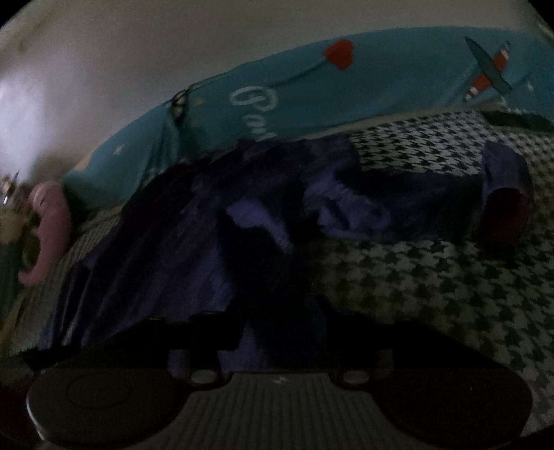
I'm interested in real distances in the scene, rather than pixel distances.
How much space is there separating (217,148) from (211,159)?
1.10 inches

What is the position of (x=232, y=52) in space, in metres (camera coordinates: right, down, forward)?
(-0.098, -0.387, 0.426)

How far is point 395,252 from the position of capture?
9.11 inches

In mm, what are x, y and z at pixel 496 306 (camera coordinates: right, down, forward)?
(177, 54, 150)

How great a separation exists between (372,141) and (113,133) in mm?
647

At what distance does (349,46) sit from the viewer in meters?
0.34

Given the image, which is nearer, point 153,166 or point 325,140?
point 325,140

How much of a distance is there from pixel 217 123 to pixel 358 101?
0.858 ft

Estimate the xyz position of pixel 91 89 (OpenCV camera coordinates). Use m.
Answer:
(-0.502, -0.402, 0.462)

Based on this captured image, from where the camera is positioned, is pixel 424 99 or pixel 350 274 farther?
pixel 424 99

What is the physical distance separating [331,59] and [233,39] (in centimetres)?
21.6

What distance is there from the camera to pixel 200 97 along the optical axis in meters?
0.43

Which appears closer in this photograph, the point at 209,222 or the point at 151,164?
the point at 209,222

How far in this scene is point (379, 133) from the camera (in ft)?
1.23

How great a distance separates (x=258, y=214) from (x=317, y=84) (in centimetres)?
27.0

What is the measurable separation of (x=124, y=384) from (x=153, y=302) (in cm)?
29.0

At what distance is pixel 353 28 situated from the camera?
1.194 ft

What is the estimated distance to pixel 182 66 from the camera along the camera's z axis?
44.7 cm

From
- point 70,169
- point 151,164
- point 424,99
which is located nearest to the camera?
point 424,99

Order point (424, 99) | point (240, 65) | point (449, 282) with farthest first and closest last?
point (240, 65)
point (424, 99)
point (449, 282)

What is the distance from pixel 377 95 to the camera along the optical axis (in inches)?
14.64

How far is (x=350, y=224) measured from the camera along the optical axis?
25.4 cm

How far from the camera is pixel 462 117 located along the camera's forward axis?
1.063 feet
